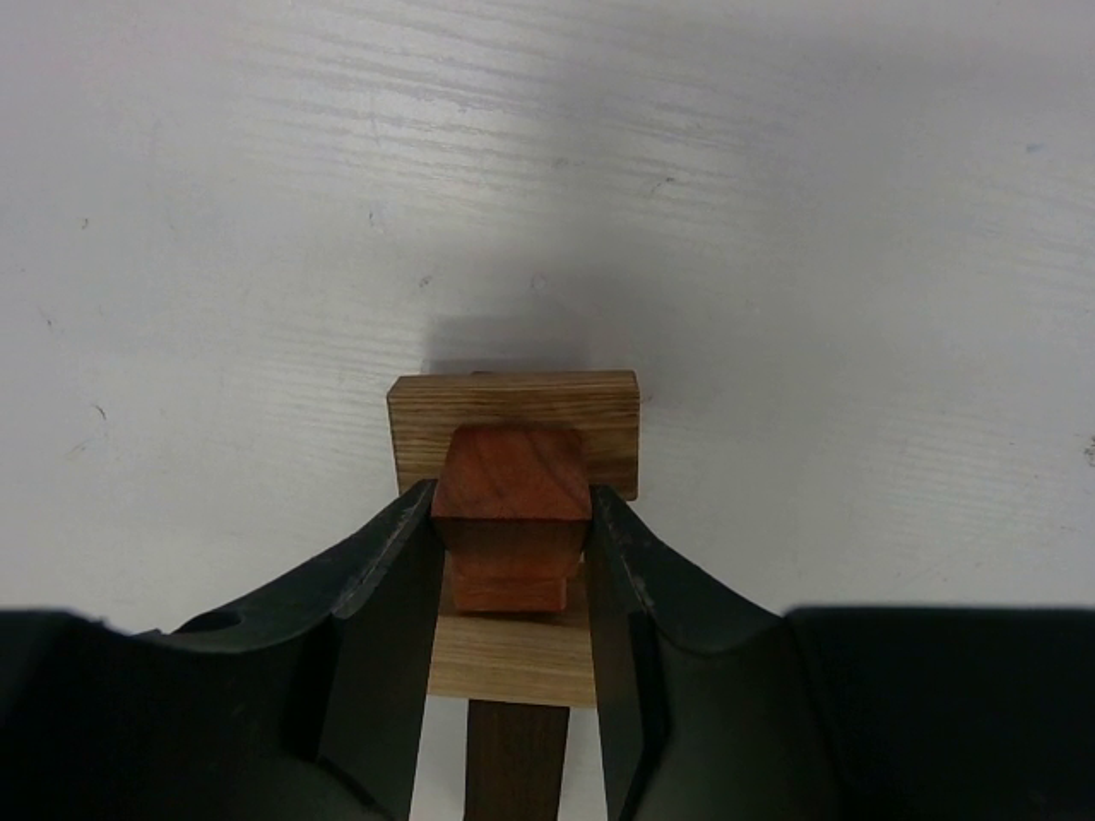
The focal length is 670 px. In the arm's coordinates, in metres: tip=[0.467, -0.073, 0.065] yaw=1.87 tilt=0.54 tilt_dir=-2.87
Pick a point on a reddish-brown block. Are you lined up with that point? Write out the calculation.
Reddish-brown block: pixel (509, 476)
Where the gripper would land: (516, 497)
Offset right in the image: about 0.000 m
Offset up in the image: about 0.009 m
Image right, in the arm's axes = (cos(yaw), sin(yaw)) = (cos(1.87), sin(1.87)) = (-0.295, 0.956)
Image up, in the arm's axes = (-sin(yaw), cos(yaw)) = (-0.956, -0.295)
Move = offset right * image right + offset up * image up = 0.000 * (-0.295, 0.956) + 0.009 * (-0.956, -0.295) = (-0.009, -0.003) m
Goal = tip + move = (0.467, -0.073) + (-0.009, -0.003) = (0.458, -0.076) m
Distance to move = sqrt((-0.009)^2 + (-0.003)^2) = 0.009 m
Lined up (within 0.02 m)? 0.009 < 0.02, so yes
